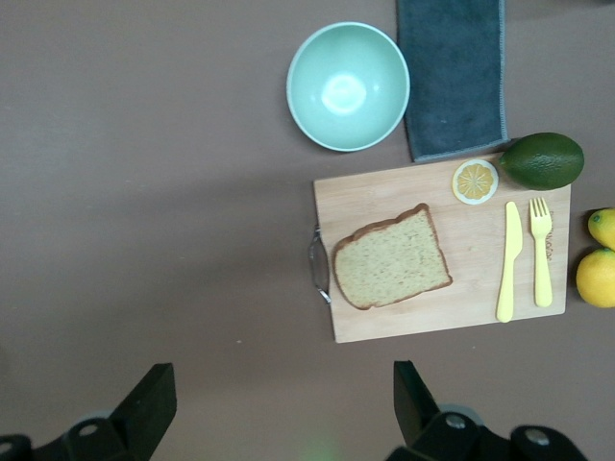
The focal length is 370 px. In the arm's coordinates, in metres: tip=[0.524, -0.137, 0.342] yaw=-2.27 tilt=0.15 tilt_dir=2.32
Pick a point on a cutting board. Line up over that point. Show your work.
Cutting board: at (351, 202)
Where the gripper would land: (303, 210)
Gap right in the image ≈ 0.063 m
Gap up in the image ≈ 0.012 m
Image right, in the arm's axes = (cos(yaw), sin(yaw)) = (cos(-2.27), sin(-2.27)) = (-0.644, -0.765)
Image up, in the arm's axes = (-sin(yaw), cos(yaw)) = (0.765, -0.644)
Move = gap right × image right + gap up × image up = 0.063 × (-0.644, -0.765) + 0.012 × (0.765, -0.644) = (-0.031, -0.056) m
Goal = tip + move = (0.524, -0.137) + (-0.031, -0.056) = (0.493, -0.193) m
Length of the move = √((-0.031)² + (-0.056)²) = 0.064 m
Lined up already (within 0.02 m)? 0.064 ≥ 0.02, so no
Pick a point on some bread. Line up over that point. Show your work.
Bread: at (391, 261)
Where the gripper would land: (303, 210)
Gap right in the image ≈ 0.115 m
Gap up in the image ≈ -0.064 m
Image right, in the arm's axes = (cos(yaw), sin(yaw)) = (cos(-2.27), sin(-2.27)) = (-0.644, -0.765)
Image up, in the arm's axes = (-sin(yaw), cos(yaw)) = (0.765, -0.644)
Move = gap right × image right + gap up × image up = 0.115 × (-0.644, -0.765) + (-0.064) × (0.765, -0.644) = (-0.123, -0.047) m
Goal = tip + move = (0.524, -0.137) + (-0.123, -0.047) = (0.401, -0.184) m
Length of the move = √((-0.123)² + (-0.047)²) = 0.132 m
Lined up already (within 0.02 m)? 0.132 ≥ 0.02, so no
